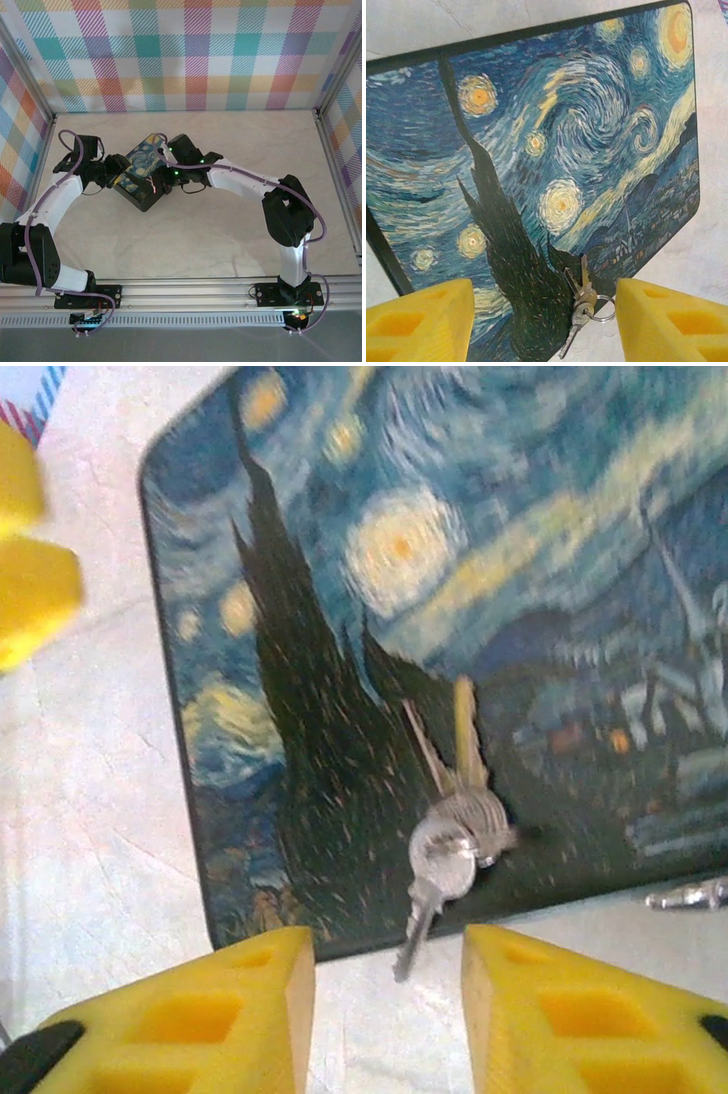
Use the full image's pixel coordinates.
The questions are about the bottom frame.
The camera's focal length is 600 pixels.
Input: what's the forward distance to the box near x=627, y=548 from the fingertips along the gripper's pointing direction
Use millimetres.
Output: Roughly 55 millimetres.
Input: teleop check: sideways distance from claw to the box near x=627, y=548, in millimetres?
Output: Maybe 48 millimetres right.
